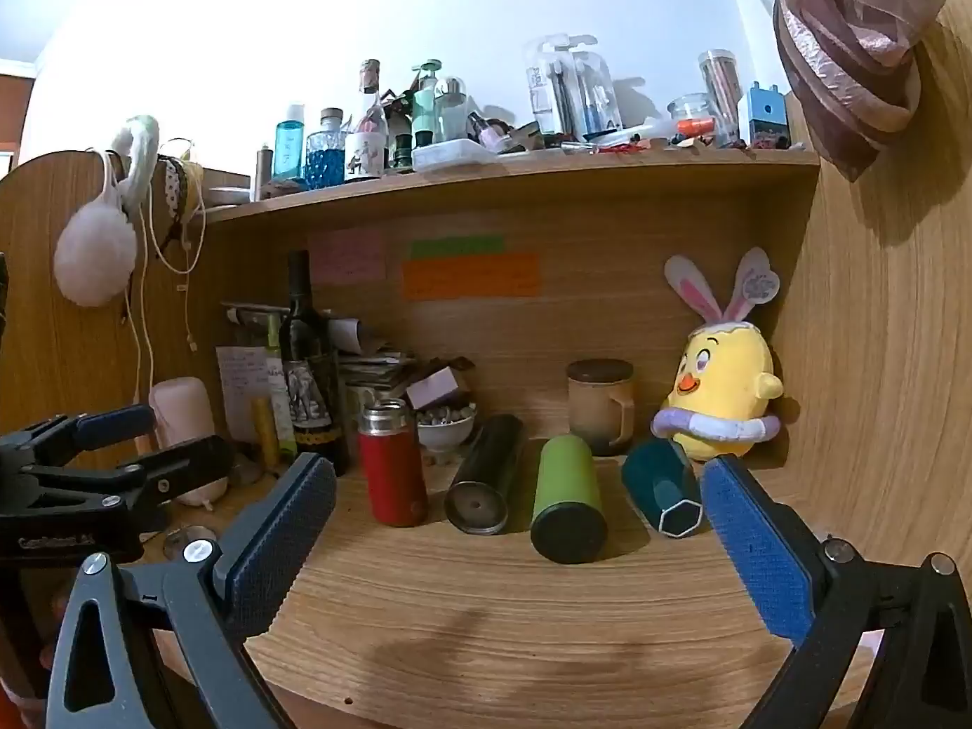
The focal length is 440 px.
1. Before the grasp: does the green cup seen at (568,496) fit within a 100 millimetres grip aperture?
yes
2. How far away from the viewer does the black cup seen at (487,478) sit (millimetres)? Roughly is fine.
412 millimetres
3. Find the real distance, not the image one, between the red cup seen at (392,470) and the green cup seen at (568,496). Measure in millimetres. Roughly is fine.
174 millimetres
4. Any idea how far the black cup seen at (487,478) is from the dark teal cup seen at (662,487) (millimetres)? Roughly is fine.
170 millimetres
